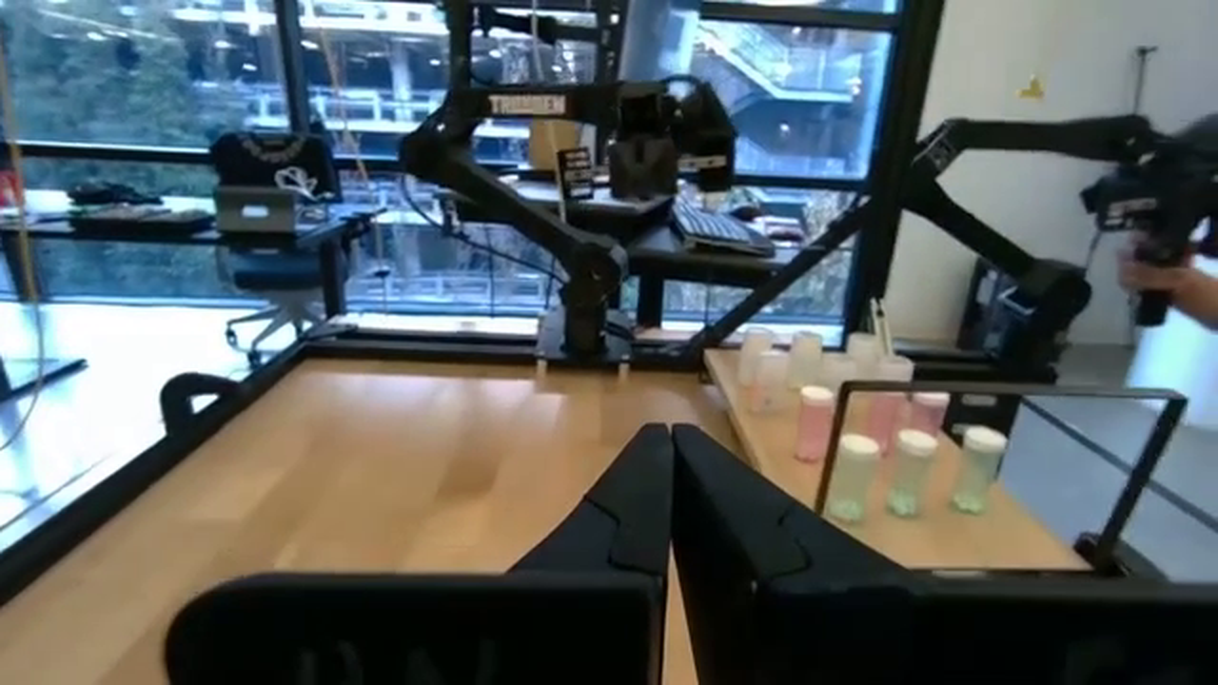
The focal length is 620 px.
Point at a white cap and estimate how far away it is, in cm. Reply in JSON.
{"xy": [916, 444], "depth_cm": 44.5}
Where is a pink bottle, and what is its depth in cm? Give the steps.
Pixel: (819, 398)
Opposite edges: (812, 462), (818, 386)
Span in pixels = sqrt((818 - 812)^2 + (462 - 386)^2) = 76 px
Actual span: about 6.8 cm
Depth = focal length * actual span / span in pixels = 620 * 6.8 / 76 = 55.5 cm
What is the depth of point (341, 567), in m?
0.447
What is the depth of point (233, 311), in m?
3.459
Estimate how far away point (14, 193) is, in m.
2.061
